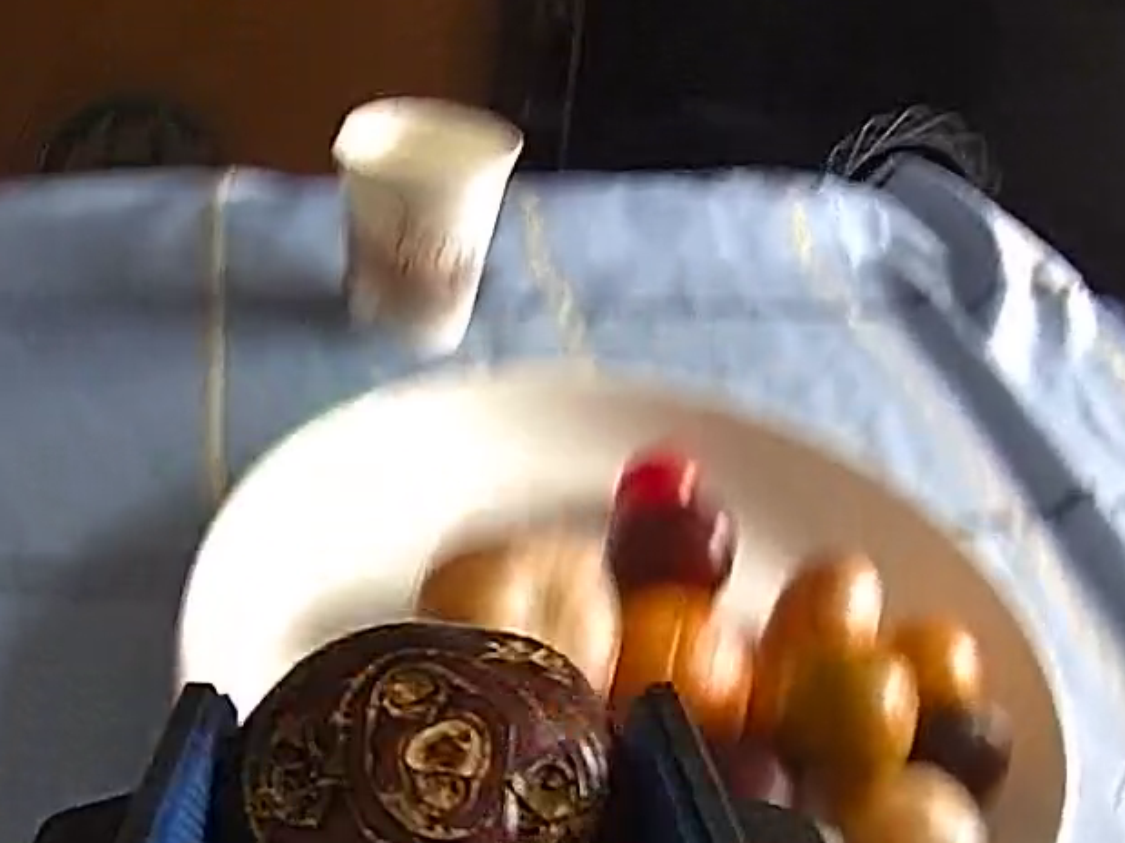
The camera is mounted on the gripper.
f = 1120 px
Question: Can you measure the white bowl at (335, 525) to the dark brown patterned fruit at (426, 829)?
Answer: 24.3 centimetres

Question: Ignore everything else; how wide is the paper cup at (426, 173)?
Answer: 6.0 centimetres

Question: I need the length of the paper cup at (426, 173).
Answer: 10.4 centimetres

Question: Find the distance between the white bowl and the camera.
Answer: 34.2 centimetres

